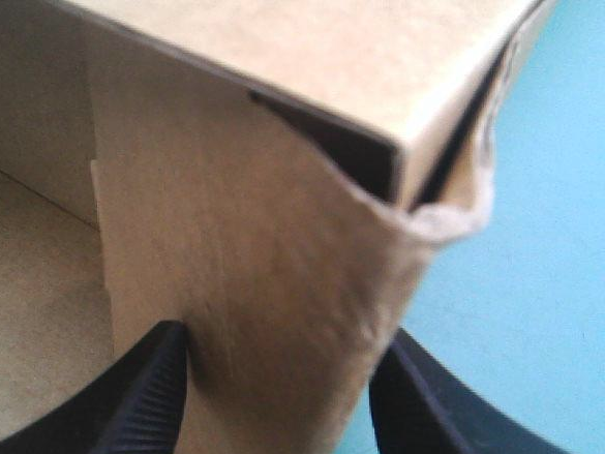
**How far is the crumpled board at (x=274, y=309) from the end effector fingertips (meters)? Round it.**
The crumpled board at (x=274, y=309) sits 0.03 m from the gripper's fingertips.

